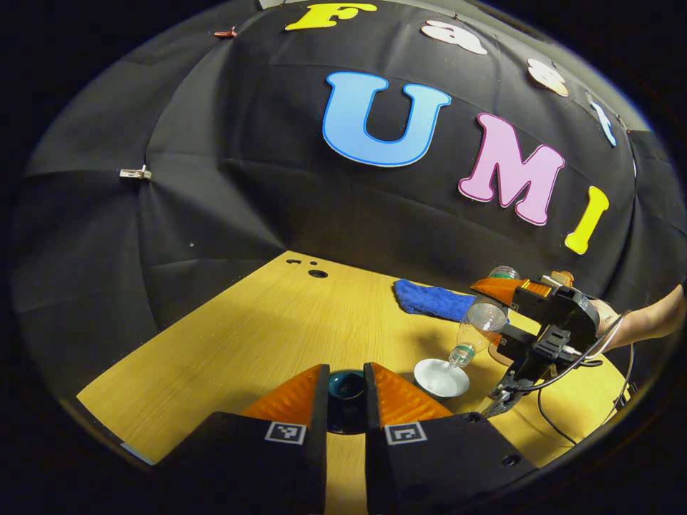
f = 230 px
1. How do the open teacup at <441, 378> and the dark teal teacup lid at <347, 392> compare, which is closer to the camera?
The dark teal teacup lid.
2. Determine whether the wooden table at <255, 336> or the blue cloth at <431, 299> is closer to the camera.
The wooden table.
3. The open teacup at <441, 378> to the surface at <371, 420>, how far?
Approximately 20.7 cm.
